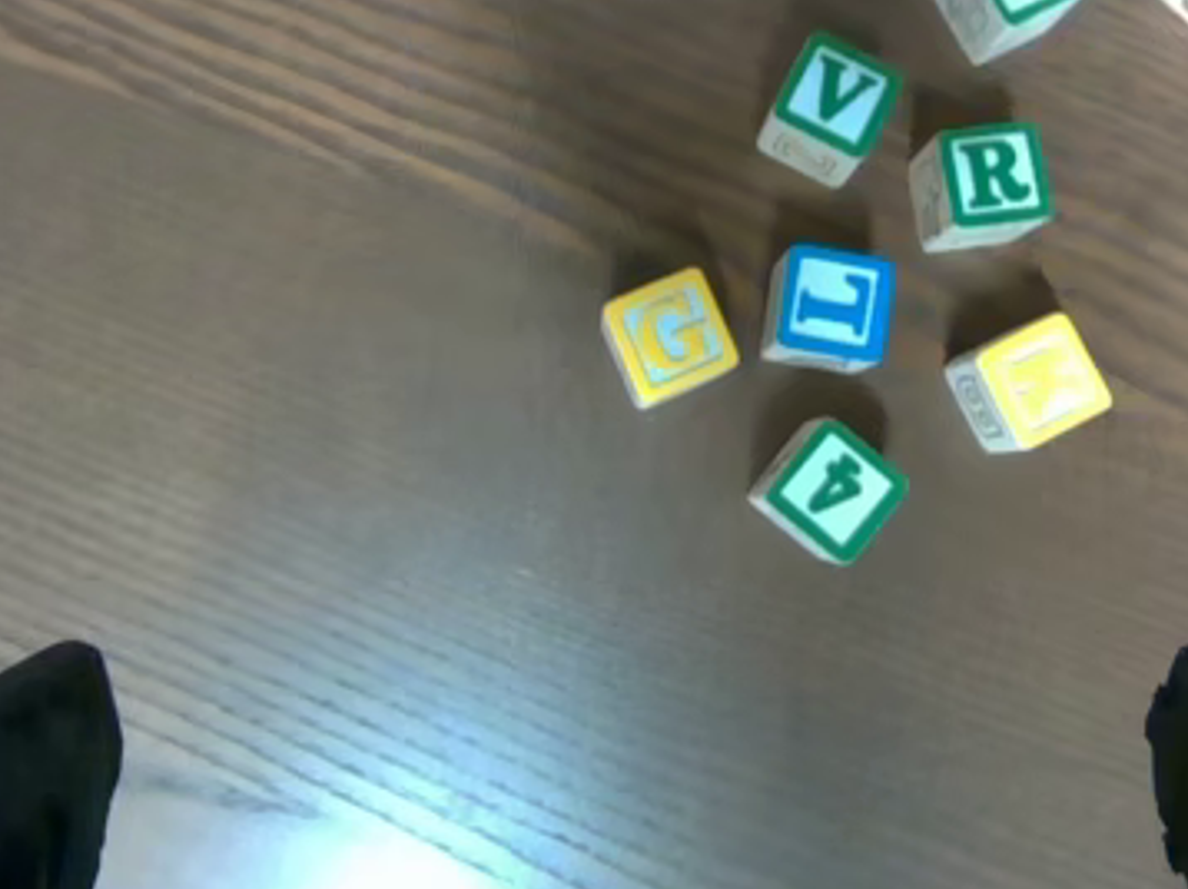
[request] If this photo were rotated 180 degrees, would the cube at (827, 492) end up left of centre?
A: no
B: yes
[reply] B: yes
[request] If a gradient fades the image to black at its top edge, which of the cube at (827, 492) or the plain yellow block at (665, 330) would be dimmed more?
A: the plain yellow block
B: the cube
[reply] A: the plain yellow block
